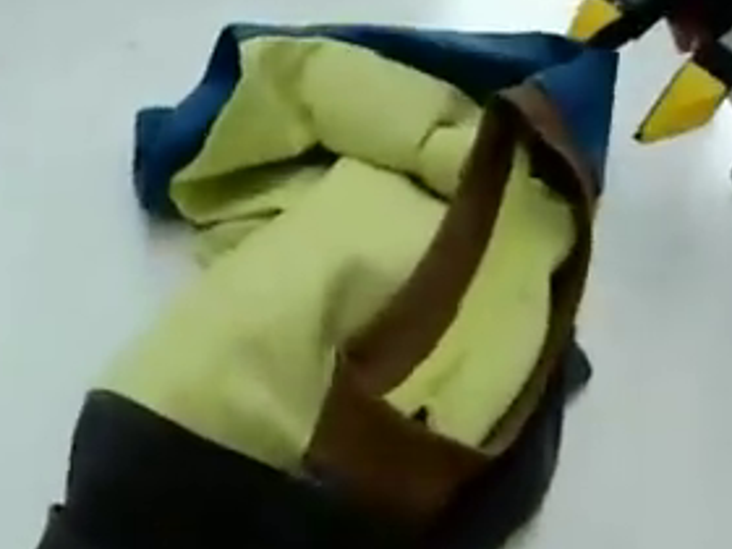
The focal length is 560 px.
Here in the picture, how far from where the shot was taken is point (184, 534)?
0.321ft

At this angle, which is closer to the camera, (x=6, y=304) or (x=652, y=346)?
(x=6, y=304)

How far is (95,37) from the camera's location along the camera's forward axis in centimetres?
38.7

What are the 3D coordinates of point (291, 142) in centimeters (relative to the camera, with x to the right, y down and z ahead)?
(-2.7, -4.9, 19.9)

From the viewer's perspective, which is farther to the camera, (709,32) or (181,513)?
(709,32)

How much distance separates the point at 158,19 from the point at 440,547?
1.540 ft

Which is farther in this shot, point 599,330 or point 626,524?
point 599,330

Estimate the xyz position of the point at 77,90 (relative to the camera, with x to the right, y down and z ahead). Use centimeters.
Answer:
(-18.3, -12.5, 31.2)

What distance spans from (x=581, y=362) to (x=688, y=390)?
0.06m

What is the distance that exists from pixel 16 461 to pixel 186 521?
7.9 centimetres

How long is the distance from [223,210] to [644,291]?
0.20m

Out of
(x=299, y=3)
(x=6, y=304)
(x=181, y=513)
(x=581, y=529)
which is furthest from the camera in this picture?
(x=299, y=3)

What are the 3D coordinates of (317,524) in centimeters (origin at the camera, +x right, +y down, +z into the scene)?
(-1.0, 5.2, 10.8)

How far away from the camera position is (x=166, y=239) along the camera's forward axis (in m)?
0.22

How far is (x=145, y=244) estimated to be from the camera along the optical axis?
21.3 cm

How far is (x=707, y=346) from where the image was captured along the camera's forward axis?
0.23m

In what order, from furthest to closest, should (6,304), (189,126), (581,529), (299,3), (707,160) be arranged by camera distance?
(299,3) → (707,160) → (189,126) → (6,304) → (581,529)

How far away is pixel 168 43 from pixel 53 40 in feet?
0.35

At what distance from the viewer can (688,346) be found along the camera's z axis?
230 millimetres

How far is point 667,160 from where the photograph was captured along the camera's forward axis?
387mm

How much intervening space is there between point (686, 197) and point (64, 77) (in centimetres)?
44.0

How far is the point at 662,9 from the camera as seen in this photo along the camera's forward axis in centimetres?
23.9

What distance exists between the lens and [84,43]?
37.8cm
